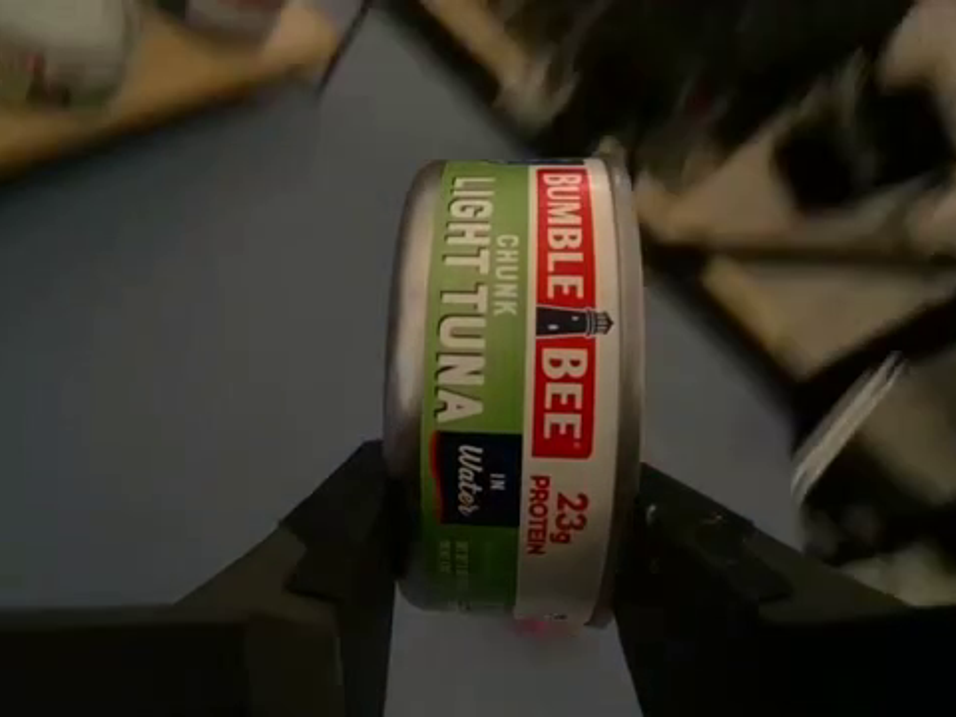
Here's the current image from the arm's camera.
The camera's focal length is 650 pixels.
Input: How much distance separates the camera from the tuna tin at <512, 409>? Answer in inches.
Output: 3 inches or so.
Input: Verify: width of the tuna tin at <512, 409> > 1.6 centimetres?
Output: yes
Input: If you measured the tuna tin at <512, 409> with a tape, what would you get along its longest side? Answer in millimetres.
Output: I make the tuna tin at <512, 409> about 66 millimetres.
